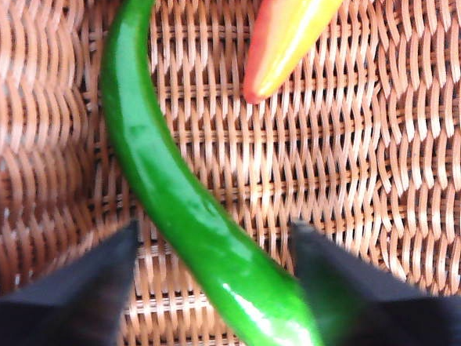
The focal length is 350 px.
The approach-axis offset between the TCP and the wicker basket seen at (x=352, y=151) is 4.9 centimeters.
The axial distance from the jaws to the pepper seen at (x=301, y=0) is 3.6 centimeters.
In end-effector coordinates, the vertical delta from the gripper's pointing axis to the pepper seen at (x=301, y=0) is 8.0 centimeters up.
